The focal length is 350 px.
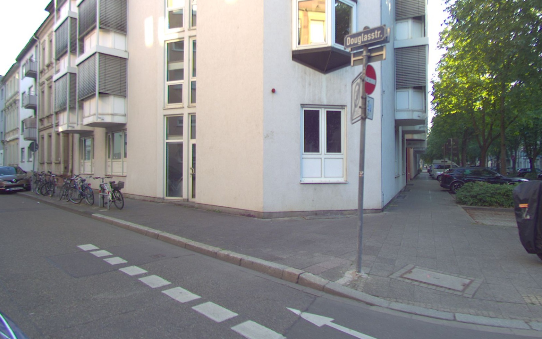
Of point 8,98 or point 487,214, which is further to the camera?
point 8,98

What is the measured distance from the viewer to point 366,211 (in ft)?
31.9

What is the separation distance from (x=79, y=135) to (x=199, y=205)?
13.7 meters

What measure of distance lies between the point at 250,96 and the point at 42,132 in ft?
85.5

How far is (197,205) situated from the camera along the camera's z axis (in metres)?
11.5

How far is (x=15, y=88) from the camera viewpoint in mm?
38602

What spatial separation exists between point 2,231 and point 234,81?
685cm

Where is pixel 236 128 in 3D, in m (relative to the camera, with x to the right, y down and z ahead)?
(-0.98, -1.15, 9.98)

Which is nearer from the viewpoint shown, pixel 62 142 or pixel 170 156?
pixel 170 156

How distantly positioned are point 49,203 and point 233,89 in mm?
10229

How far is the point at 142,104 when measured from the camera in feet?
48.2

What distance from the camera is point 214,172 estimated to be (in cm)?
1084

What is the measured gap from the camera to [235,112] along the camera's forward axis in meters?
10.0

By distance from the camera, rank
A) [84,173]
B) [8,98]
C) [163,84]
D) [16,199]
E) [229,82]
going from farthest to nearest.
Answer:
[8,98] > [84,173] > [16,199] > [163,84] > [229,82]

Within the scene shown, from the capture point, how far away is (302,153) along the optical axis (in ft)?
30.9

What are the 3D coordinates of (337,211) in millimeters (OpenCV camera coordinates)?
(1831, 1122, 9556)

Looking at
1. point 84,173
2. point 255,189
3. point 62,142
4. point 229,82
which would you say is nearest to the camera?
point 255,189

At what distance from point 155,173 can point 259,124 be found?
630 cm

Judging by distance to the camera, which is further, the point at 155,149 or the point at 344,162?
the point at 155,149

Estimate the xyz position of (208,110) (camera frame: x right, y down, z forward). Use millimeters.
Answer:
(-1987, -1835, 11068)

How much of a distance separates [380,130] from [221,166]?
4.77 metres

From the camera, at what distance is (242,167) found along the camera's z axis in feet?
32.3

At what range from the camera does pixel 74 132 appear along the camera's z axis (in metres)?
19.6
